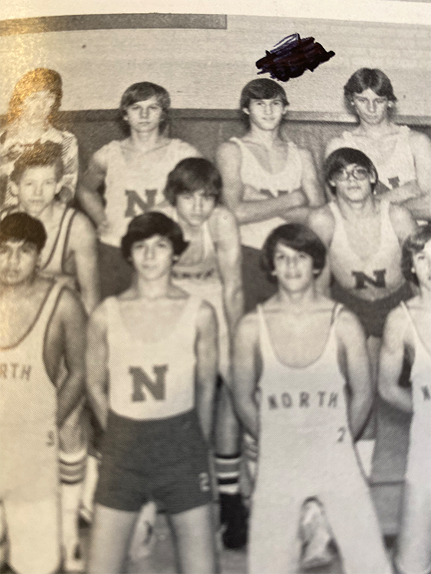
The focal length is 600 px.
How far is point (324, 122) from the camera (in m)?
2.36
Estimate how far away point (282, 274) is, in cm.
223.8
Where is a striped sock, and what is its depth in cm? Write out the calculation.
Pixel: (228, 473)
Edges: (227, 455), (228, 494)
Size in the image = sqrt((228 - 227)^2 + (494 - 455)^2) = 39 px
True size ≈ 13.9 cm
Depth = focal length * true size / size in the image = 600 * 13.9 / 39 = 213.8 cm
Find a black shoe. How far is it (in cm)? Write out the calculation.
Pixel: (233, 520)
Edges: (230, 494), (236, 549)
Size in the image = sqrt((236 - 230)^2 + (549 - 494)^2) = 55 px
True size ≈ 19.3 cm
Depth = focal length * true size / size in the image = 600 * 19.3 / 55 = 210.5 cm
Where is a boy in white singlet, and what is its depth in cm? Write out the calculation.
Pixel: (224, 295)
Edges: (197, 157), (239, 546)
Size in the image = sqrt((239 - 197)^2 + (546 - 157)^2) = 391 px
True size ≈ 145.8 cm
Depth = focal length * true size / size in the image = 600 * 145.8 / 391 = 223.7 cm
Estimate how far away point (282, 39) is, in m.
2.35
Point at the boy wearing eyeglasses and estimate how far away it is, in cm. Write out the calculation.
Pixel: (361, 246)
Edges: (347, 147), (366, 468)
Size in the image = sqrt((366 - 347)^2 + (468 - 147)^2) = 322 px
True size ≈ 124.1 cm
Depth = focal length * true size / size in the image = 600 * 124.1 / 322 = 231.2 cm
